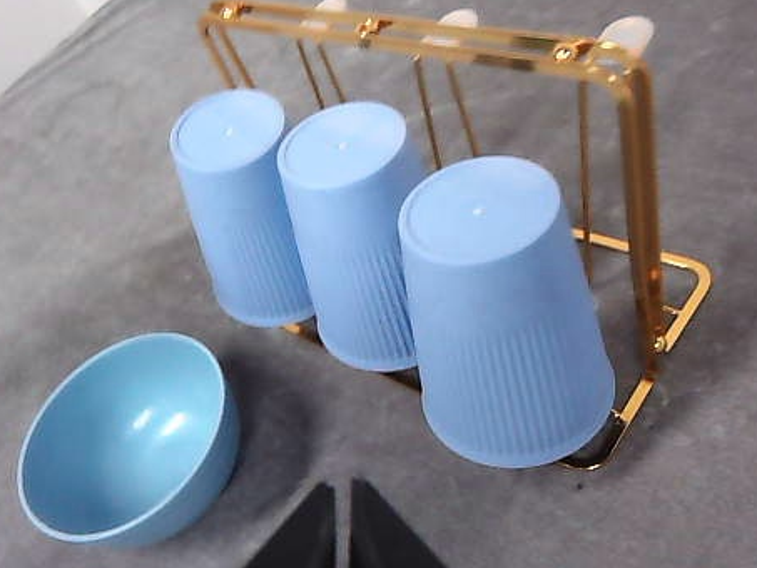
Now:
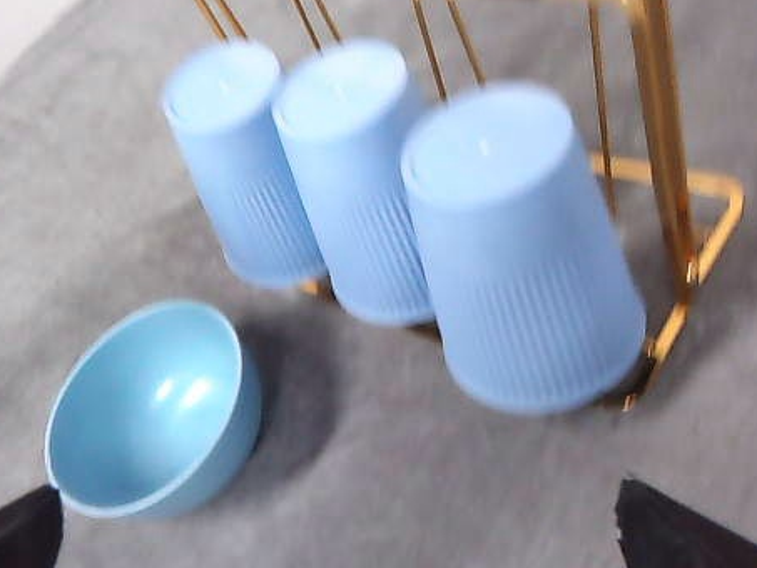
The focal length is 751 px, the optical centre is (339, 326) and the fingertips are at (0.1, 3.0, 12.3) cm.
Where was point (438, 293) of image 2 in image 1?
[422, 345]
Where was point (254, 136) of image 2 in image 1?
[254, 179]
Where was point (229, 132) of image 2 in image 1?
[230, 174]
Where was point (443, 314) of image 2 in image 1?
[425, 366]
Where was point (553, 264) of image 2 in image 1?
[533, 327]
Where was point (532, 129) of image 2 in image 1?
[522, 198]
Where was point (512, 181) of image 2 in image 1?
[501, 245]
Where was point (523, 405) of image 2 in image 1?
[495, 459]
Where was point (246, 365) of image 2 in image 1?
[228, 401]
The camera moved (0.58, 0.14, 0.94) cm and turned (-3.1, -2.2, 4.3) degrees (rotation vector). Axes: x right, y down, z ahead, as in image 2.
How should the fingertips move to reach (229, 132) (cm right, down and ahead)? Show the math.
In image 1: (230, 174)
Lens distortion: small
Without the rotation = (230, 174) rotated by (3.1, 2.2, -4.3) degrees = (245, 140)
Parallax in x = 245 − 229 = 16 px
Pixels from centre = 245 − 339 = -94 px
Depth = (focal length × move right − pixels from centre × move ahead) ÷ parallax = (751 × 0.58 − (-94) × 0.94) ÷ 16 = (435.58 − (-88.36)) ÷ 16 = 523.94 ÷ 16 = 32.7 cm
Right of the camera = (x − centre x) × depth ÷ focal length = (229 − 339) × 32.7 ÷ 751 = -4.8 cm
Down from the camera = (y − centre y) × depth ÷ focal length = (132 − 326) × 32.7 ÷ 751 = -8.4 cm
From the fingertips = (right, down, depth) − fingertips = (-4.8, -8.4, 32.7) − (0.1, 3.0, 12.3) = (-4.9, -11.4, 20.4) cm
Is that point where the fingertips would close? no
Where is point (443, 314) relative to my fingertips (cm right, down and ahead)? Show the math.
In image 1: (425, 366)
Lens distortion: small
Without the rotation = (425, 366) rotated by (3.1, 2.2, -4.3) degrees = (455, 318)
Parallax in x = 455 − 443 = 12 px
Pixels from centre = 455 − 339 = 116 px
Depth = (focal length × move right − pixels from centre × move ahead) ÷ parallax = (751 × 0.58 − 116 × 0.94) ÷ 12 = (435.58 − 109.04) ÷ 12 = 326.54 ÷ 12 = 27.2 cm
Right of the camera = (x − centre x) × depth ÷ focal length = (443 − 339) × 27.2 ÷ 751 = 3.8 cm
Down from the camera = (y − centre y) × depth ÷ focal length = (314 − 326) × 27.2 ÷ 751 = -0.4 cm
From the fingertips = (right, down, depth) − fingertips = (3.8, -0.4, 27.2) − (0.1, 3.0, 12.3) = (3.7, -3.4, 14.9) cm
Is that point where the fingertips would close? no
